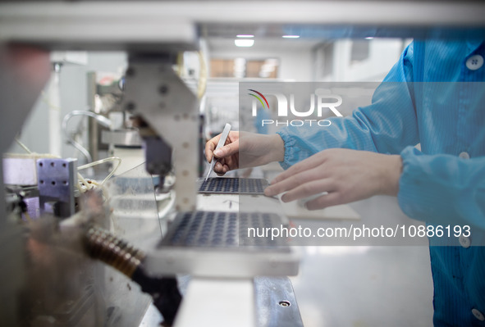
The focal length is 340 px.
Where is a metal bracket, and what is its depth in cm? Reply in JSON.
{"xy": [167, 118], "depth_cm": 38.4}
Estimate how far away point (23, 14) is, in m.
0.326
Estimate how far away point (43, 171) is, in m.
0.500
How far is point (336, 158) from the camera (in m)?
0.484
